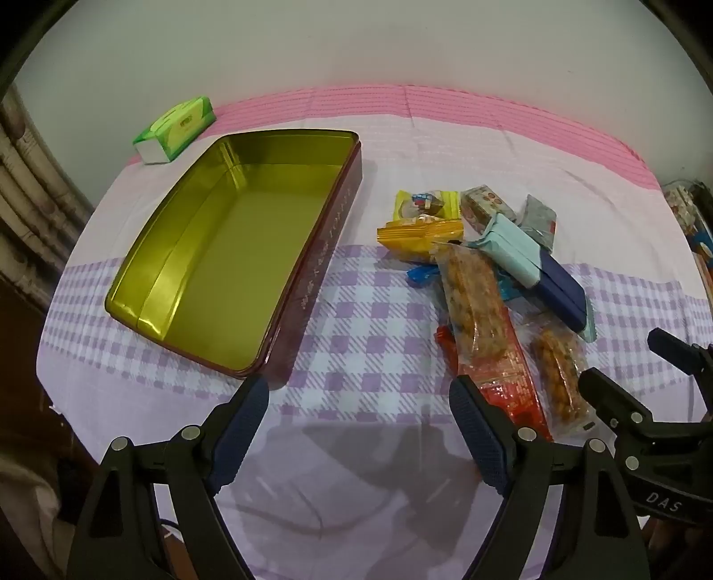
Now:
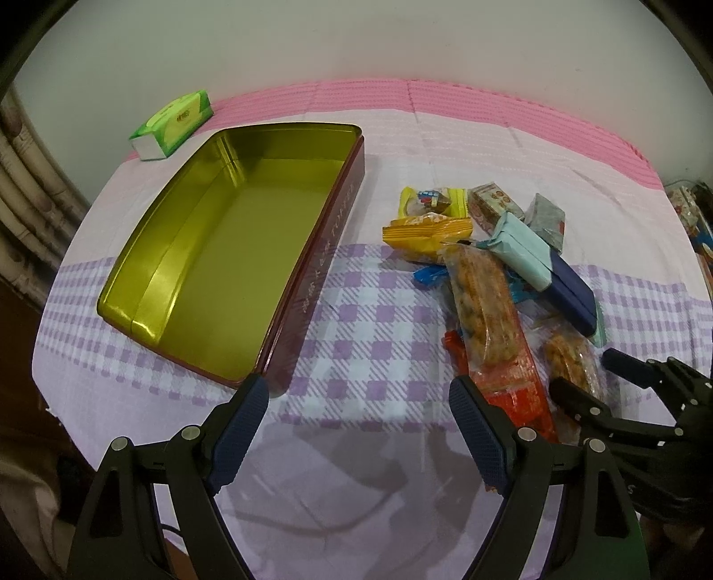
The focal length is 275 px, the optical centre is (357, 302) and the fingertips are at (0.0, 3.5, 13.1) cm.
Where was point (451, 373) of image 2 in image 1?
[443, 366]
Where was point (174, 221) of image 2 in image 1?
[177, 224]
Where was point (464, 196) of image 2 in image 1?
[457, 198]
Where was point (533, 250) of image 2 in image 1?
[521, 249]
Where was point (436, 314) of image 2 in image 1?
[428, 311]
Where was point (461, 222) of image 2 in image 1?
[452, 223]
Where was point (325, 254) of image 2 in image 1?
[323, 255]
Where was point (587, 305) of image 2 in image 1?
[576, 302]
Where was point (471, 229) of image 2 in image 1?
[462, 230]
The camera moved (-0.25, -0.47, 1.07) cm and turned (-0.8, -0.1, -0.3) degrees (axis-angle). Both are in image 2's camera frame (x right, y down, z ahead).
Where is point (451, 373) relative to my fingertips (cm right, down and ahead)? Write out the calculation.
Same point in image 1: (443, 366)
Lens distortion: small
Corrected for the turn = (443, 366) rotated by (0.8, 0.1, 0.3) degrees = (443, 362)
Disparity in y = 362 − 373 = -11 px
Pixels from centre = 362 − 302 = 60 px
Depth = (focal length × move down − pixels from centre × move ahead) / disparity = (275 × (-0.47) − 60 × 1.07) / (-11) = (-129.25 − 64.2) / (-11) = -193.45 / (-11) = 17.6 cm
Right of the camera ≈ 6.4 cm
Down from the camera ≈ 4.8 cm
Offset = (right, down, depth) − fingertips = (6.4, 4.8, 17.6) − (0.0, 3.5, 13.1) = (6.4, 1.3, 4.5) cm
Would the fingertips close on that exact spot? no
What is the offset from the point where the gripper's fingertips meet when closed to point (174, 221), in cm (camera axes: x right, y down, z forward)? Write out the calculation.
Same point in image 1: (177, 224)
Lens distortion: too large to triangulate
Estimated depth ≈ 22.0 cm
Right of the camera ≈ -18.1 cm
Down from the camera ≈ -8.1 cm
Offset = (right, down, depth) − fingertips = (-18.1, -8.1, 22.0) − (0.0, 3.5, 13.1) = (-18.1, -11.6, 8.9) cm
Would the fingertips close on that exact spot? no
